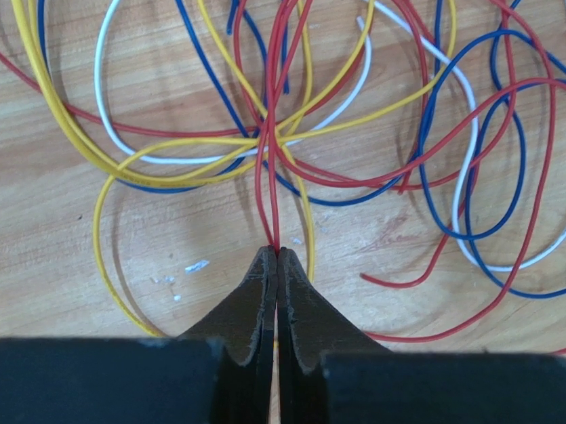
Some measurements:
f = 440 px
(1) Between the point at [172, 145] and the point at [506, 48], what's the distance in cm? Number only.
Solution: 13.2
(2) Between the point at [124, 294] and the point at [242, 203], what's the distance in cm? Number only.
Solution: 5.4
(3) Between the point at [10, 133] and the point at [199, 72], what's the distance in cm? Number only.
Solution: 6.9
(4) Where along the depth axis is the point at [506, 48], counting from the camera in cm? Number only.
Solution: 16.8
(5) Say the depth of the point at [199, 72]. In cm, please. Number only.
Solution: 15.8
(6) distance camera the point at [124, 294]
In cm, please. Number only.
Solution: 15.9
